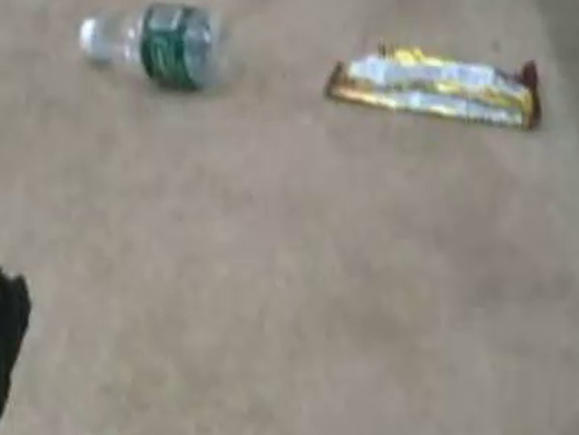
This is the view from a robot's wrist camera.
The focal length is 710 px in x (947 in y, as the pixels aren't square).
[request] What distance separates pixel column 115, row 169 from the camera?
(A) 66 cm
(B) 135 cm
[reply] (A)
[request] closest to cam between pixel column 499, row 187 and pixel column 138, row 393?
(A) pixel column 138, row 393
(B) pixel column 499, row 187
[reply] (A)
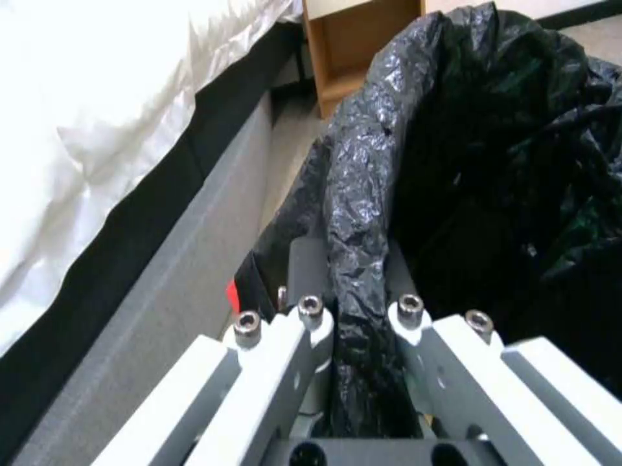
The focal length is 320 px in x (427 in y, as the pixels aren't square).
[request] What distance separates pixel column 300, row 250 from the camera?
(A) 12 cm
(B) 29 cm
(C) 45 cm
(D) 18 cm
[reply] (A)
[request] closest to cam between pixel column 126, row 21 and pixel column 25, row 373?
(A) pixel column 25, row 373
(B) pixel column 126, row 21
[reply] (A)
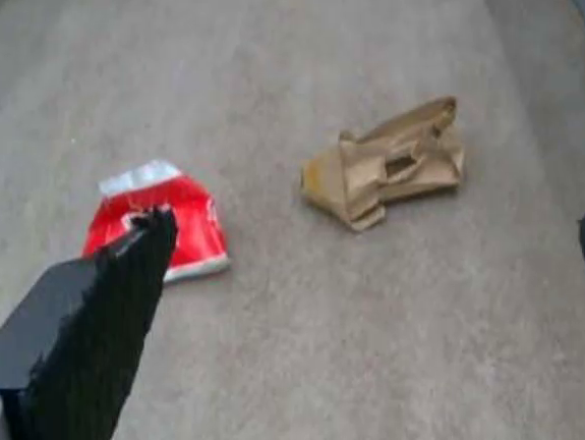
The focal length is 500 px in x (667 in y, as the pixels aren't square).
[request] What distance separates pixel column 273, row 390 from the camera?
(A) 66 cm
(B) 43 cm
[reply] (B)
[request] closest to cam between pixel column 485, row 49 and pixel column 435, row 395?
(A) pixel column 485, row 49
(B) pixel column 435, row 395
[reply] (B)
